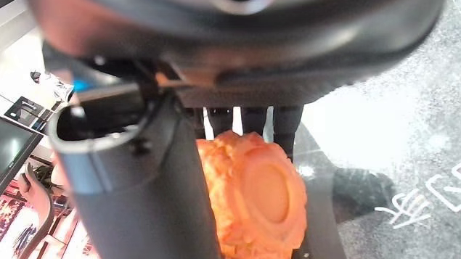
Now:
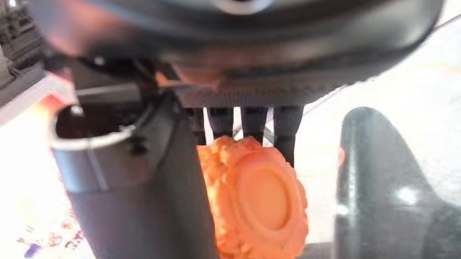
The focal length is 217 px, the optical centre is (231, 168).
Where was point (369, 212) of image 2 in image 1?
hidden
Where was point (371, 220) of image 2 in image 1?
hidden
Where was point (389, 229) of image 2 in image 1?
[312, 200]
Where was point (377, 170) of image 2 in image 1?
hidden
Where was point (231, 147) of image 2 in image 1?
moved
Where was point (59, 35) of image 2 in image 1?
on the gripper
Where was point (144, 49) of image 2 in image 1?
on the gripper
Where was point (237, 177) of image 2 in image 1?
moved
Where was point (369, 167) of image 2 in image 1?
hidden
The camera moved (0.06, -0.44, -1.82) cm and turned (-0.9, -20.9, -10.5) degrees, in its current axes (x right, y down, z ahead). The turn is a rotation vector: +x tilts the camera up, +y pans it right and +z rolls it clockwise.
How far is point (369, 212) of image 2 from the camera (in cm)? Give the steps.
Match in image 1: hidden, so can't triangulate
Depth by eye: about 17.4 cm
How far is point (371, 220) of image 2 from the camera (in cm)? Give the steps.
Match in image 1: hidden, so can't triangulate
Depth by eye: about 16.8 cm
